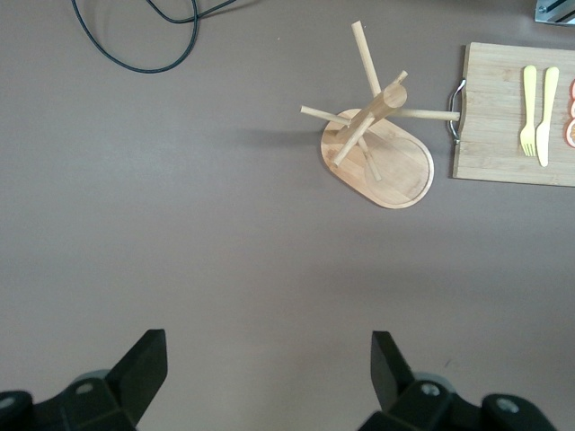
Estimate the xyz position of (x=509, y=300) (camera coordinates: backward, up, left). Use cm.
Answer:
(-67.1, -15.7, -42.6)

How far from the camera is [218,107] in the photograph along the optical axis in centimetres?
62.4

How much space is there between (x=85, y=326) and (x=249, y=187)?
0.40 metres

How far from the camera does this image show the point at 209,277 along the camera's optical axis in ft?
2.13

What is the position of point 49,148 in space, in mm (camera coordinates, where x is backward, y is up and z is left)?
(-620, 127, 432)

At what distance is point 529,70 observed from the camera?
2.011ft

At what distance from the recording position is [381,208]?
64.8 cm

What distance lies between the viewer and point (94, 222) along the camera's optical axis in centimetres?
63.3

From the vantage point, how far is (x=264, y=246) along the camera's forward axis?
0.65 m

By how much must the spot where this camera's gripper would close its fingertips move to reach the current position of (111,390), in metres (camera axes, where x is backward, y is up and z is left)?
(0.053, 0.007, 0.047)

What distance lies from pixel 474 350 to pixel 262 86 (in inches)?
25.43

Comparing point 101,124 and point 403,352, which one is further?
point 403,352

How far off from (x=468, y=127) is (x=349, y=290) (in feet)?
1.21

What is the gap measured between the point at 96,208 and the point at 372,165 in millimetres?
507

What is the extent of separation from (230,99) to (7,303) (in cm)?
55.8

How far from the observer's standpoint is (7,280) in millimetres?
636

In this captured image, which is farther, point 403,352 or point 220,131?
point 403,352

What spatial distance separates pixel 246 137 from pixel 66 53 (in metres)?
0.35

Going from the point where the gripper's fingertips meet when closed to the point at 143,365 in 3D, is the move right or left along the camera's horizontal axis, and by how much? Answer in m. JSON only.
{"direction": "left", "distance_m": 0.044}

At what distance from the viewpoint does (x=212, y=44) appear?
2.016ft

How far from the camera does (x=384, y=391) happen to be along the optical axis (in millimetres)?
130

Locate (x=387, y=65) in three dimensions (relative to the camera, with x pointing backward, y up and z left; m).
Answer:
(-0.627, 0.279, -0.176)

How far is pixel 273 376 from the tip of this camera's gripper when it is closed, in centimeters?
55.9

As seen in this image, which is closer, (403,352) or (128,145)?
(128,145)

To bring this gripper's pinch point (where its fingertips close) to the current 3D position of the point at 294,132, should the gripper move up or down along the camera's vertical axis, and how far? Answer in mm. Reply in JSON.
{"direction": "up", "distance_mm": 220}
